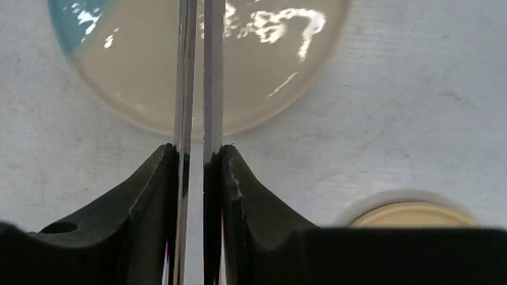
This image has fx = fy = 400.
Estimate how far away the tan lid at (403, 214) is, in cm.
24.7
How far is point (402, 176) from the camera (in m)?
0.268
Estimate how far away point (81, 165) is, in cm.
30.6
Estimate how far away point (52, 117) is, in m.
0.305
